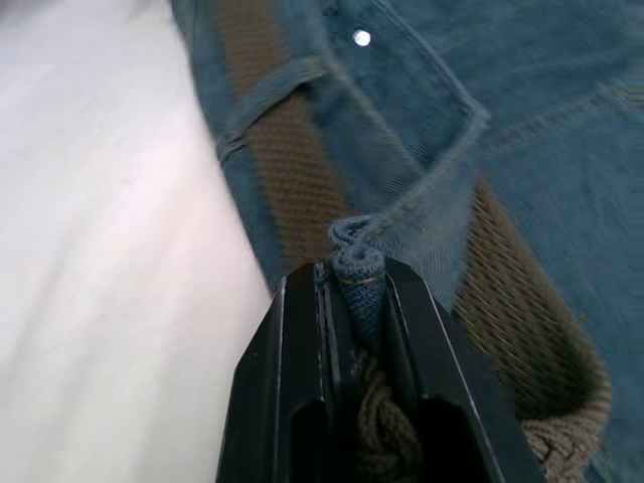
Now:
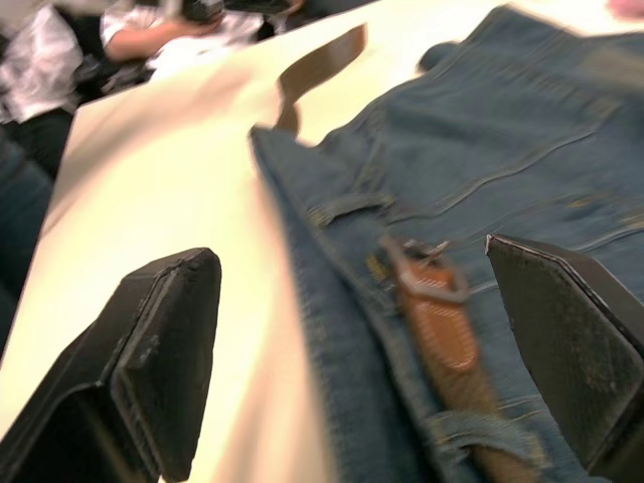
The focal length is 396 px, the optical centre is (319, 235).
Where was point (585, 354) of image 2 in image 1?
on the gripper
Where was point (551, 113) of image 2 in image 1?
out of view
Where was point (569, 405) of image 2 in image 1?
on the gripper
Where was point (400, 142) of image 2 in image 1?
out of view
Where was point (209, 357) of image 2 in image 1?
on the gripper
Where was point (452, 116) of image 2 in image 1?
out of view
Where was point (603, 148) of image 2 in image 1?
out of view
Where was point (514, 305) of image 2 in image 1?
on the gripper
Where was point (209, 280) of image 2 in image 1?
on the gripper
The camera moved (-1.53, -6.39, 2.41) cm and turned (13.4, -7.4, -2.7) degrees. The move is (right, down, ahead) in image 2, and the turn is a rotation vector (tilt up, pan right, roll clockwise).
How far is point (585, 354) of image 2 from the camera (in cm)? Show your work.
Match in image 1: it moves with the camera, so can't triangulate
Estimated depth ≈ 6.5 cm
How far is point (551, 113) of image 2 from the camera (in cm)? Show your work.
Match in image 1: out of view, so can't triangulate
Estimated depth ≈ 31.3 cm
